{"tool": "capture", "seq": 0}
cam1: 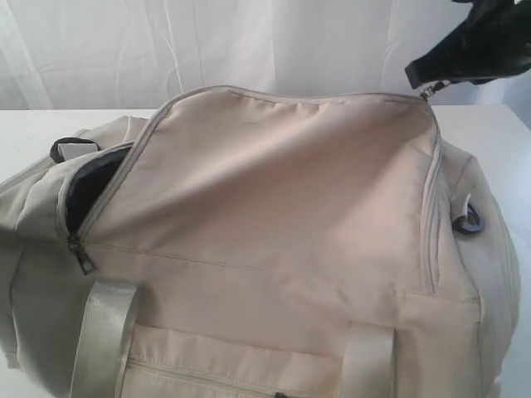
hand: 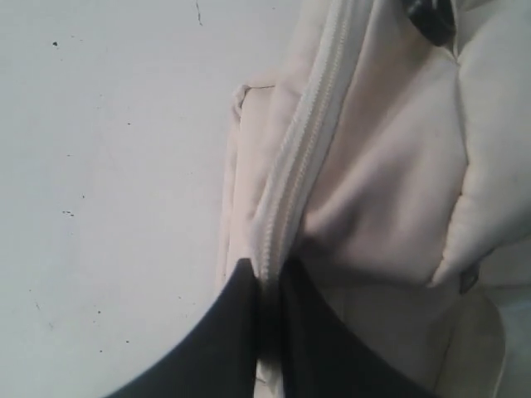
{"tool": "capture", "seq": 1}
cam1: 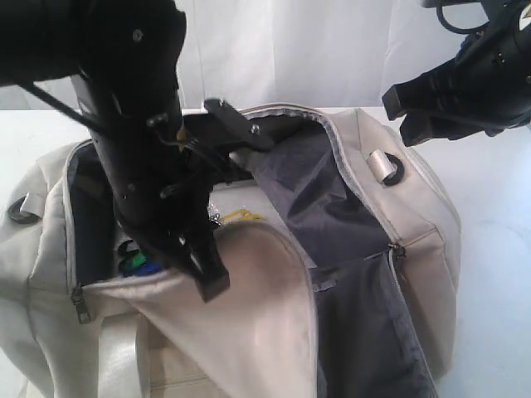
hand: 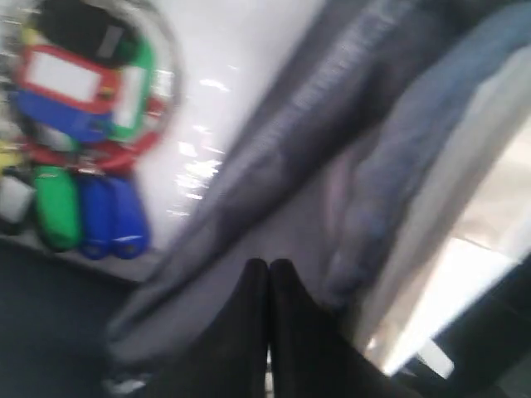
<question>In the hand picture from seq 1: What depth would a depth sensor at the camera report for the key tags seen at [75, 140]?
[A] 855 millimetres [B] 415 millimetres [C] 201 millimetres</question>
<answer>C</answer>
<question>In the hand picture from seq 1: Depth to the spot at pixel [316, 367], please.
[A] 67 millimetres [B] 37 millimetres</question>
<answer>A</answer>
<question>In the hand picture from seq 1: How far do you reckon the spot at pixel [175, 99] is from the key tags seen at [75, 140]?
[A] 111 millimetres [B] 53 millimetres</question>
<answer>B</answer>
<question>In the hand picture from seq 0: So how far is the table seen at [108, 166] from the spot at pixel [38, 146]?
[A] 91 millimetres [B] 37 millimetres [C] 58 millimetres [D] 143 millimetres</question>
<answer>C</answer>
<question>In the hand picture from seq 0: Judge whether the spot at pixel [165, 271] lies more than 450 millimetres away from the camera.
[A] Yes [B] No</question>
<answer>B</answer>
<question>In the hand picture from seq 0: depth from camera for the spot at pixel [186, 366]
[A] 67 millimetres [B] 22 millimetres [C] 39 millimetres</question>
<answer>A</answer>
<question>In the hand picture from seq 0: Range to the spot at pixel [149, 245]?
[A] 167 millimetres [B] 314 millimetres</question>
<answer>B</answer>
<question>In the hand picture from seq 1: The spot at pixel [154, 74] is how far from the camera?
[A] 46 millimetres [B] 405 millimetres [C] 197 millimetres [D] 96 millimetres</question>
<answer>C</answer>
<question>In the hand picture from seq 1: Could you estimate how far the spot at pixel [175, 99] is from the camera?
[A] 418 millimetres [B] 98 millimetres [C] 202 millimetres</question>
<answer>C</answer>
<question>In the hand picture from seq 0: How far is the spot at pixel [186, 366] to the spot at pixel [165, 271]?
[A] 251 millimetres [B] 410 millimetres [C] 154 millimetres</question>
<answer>A</answer>
